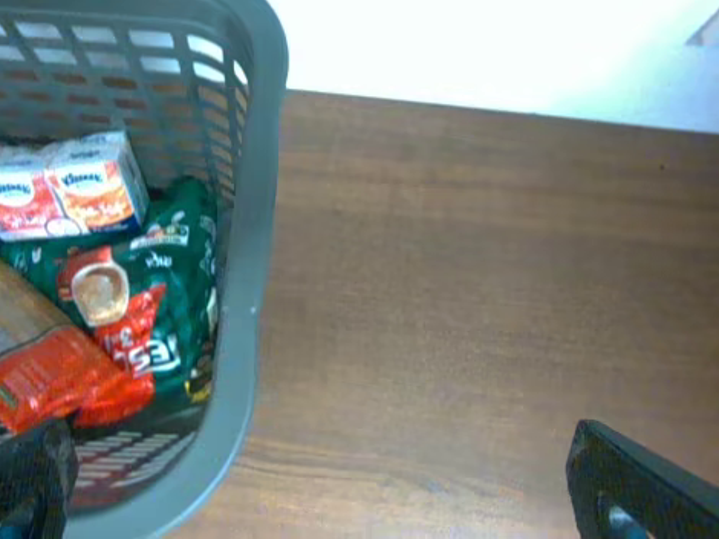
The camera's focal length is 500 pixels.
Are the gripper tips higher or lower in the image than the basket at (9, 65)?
The gripper tips are lower in the image.
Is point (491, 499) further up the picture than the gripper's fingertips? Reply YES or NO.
NO.
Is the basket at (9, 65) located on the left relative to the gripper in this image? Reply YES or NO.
YES
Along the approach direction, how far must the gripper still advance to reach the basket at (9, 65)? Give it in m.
That'd be 0.307 metres.
